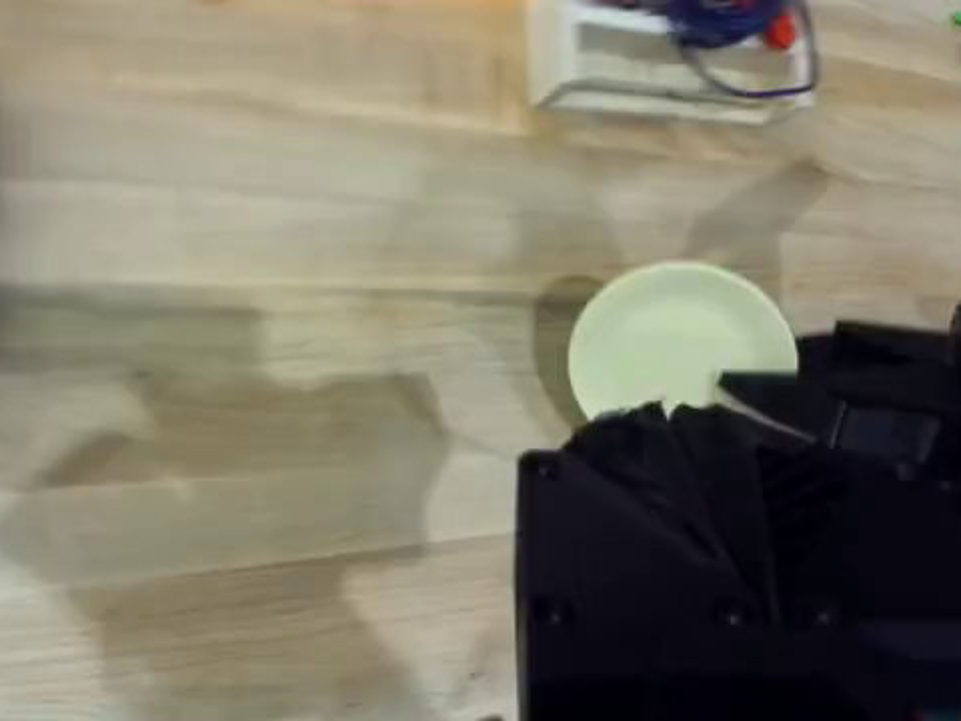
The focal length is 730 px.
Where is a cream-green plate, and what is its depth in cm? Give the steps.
Location: (681, 323)
Endpoints: (570, 347), (785, 323)
Size in the image = sqrt((785 - 570)**2 + (347 - 323)**2) = 216 px
Physical size ~ 11.4 cm
Distance from the camera = focal length * physical size / size in the image = 730 * 11.4 / 216 = 38.5 cm
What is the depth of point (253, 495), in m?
0.360
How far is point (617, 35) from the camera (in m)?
0.422
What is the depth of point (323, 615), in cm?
37.1
